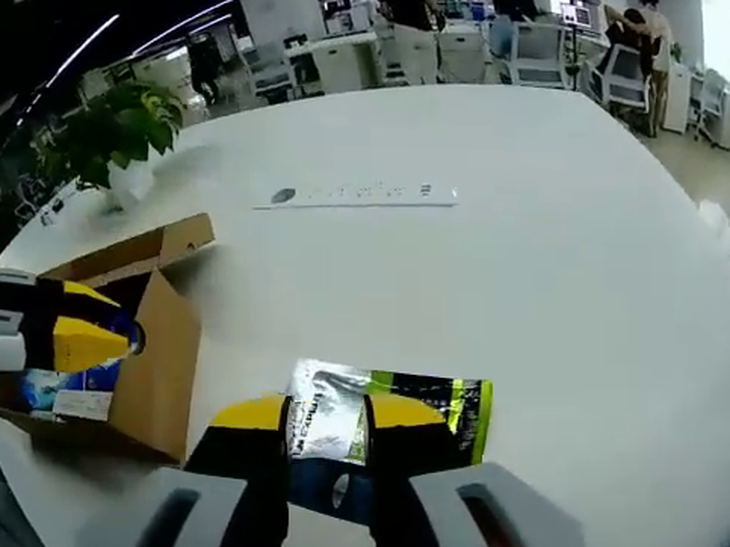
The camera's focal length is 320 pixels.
The surface at 479,71 is further than the surface at 419,266 by how much in mm? approximately 1879 millimetres
The surface at 535,83 is further than the surface at 242,503 by how much in mm? approximately 1687 millimetres
The surface at 535,105 is further than the surface at 103,460 by how much in mm? approximately 407 millimetres
